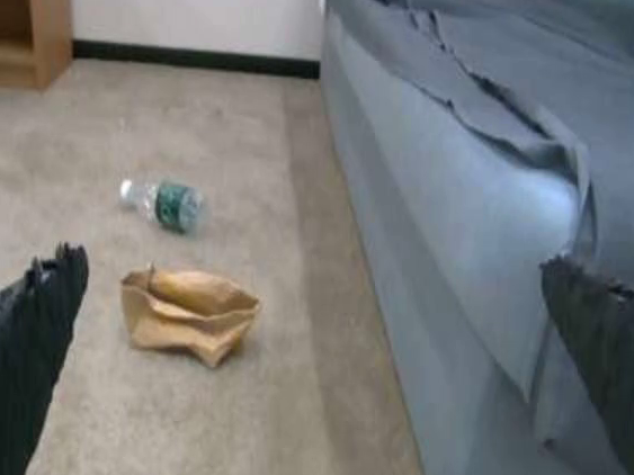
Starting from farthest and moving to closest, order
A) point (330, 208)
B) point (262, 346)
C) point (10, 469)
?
1. point (330, 208)
2. point (262, 346)
3. point (10, 469)

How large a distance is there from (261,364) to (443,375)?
0.859 ft

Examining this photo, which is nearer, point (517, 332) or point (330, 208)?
point (517, 332)

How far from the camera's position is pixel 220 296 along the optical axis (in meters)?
0.746

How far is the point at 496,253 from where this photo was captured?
0.462m

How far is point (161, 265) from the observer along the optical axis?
0.906 metres

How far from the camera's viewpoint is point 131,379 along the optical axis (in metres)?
0.688

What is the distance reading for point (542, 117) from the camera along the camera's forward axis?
1.697 feet

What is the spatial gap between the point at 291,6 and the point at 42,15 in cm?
76.2

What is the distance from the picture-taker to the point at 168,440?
62.2cm

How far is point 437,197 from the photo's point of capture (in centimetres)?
58.3

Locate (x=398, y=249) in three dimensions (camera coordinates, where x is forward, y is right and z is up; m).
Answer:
(0.771, 0.110, -0.013)

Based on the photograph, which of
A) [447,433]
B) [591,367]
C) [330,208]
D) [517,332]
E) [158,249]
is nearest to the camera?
[591,367]

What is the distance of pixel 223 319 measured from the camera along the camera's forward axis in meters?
0.730

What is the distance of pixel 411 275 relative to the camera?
2.314ft

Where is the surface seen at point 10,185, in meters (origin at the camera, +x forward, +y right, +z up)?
(1.051, -0.614, 0.079)

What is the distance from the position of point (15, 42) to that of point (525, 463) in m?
1.611

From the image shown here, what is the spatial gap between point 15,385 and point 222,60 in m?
1.849

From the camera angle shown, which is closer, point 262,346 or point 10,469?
point 10,469

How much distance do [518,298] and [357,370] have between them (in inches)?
14.35

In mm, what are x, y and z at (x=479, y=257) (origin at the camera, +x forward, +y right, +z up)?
(483, 137, -13)

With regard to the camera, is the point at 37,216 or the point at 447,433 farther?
the point at 37,216

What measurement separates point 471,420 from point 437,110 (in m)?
0.251
